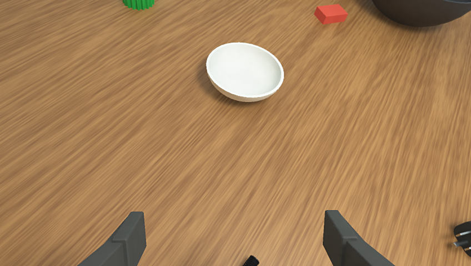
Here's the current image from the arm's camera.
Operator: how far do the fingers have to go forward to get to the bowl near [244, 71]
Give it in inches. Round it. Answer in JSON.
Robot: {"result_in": 11}
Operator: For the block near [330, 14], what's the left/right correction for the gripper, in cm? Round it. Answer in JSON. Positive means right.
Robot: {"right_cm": 16}
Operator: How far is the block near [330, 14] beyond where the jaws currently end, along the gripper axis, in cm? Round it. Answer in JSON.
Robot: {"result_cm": 39}
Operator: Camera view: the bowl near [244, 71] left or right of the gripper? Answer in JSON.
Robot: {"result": "right"}
